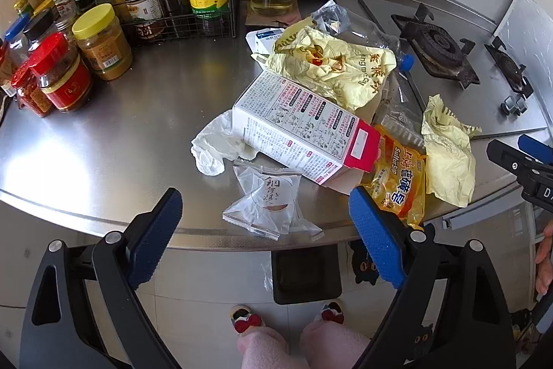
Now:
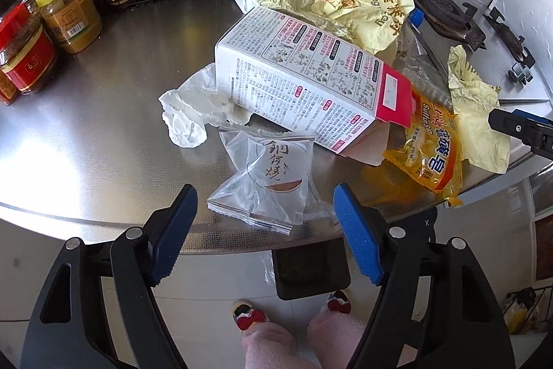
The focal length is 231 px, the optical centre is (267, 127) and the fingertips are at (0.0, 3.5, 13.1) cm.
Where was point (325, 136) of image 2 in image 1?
[310, 173]
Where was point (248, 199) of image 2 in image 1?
[251, 214]
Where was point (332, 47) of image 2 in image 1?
[318, 108]
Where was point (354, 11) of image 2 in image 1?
[341, 75]
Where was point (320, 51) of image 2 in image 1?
[308, 112]
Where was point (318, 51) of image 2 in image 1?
[307, 113]
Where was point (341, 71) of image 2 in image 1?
[322, 129]
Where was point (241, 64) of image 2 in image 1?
[251, 121]
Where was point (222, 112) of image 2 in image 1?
[236, 151]
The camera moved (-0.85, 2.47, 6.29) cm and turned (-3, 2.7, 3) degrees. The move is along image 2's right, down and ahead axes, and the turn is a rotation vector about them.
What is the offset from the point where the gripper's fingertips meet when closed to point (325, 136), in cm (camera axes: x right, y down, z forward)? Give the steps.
Same point in image 1: (310, 173)
Lens distortion: small
Without the rotation = (310, 173) rotated by (3, -2.7, -3) degrees = (300, 158)
Disparity in x = 300 − 325 = -25 px
Pixels from centre = 300 − 267 = 33 px
Depth = (focal length × move right − pixels from centre × move ahead) / disparity = (231 × (-0.85) − 33 × 6.29) / (-25) = (-196.35 − 207.57) / (-25) = -403.92 / (-25) = 16.2 cm
Right of the camera = (x − centre x) × depth / focal length = (325 − 267) × 16.2 / 231 = 4.1 cm
Down from the camera = (y − centre y) × depth / focal length = (136 − 127) × 16.2 / 231 = 0.6 cm
From the fingertips = (right, down, depth) − fingertips = (4.1, 0.6, 16.2) − (0.0, 3.5, 13.1) = (4.1, -2.9, 3.1) cm
Between the fingers? no
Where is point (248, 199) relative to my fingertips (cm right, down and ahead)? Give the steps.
Same point in image 1: (251, 214)
Lens distortion: small
Without the rotation = (251, 214) rotated by (3, -2.7, -3) degrees = (245, 202)
Disparity in x = 245 − 248 = -3 px, too small to triangulate
Depth by eye ≈ 13.2 cm
Right of the camera ≈ -1.1 cm
Down from the camera ≈ 4.3 cm
From the fingertips = (right, down, depth) − fingertips = (-1.1, 4.3, 13.2) − (0.0, 3.5, 13.1) = (-1.1, 0.8, 0.1) cm
Between the fingers? yes
